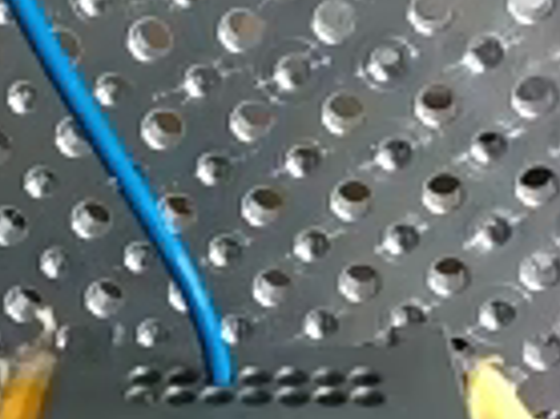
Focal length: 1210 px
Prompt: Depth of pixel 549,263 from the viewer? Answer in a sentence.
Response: The z-distance from the camera to pixel 549,263 is 27.3 centimetres.

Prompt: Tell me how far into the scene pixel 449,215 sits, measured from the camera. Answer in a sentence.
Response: The z-distance from the camera to pixel 449,215 is 26.9 centimetres.

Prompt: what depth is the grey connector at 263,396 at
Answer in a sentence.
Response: The distance between the camera and the grey connector at 263,396 comes out to 13.0 centimetres.

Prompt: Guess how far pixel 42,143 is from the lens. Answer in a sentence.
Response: The estimated depth of pixel 42,143 from the camera is 27.1 centimetres.

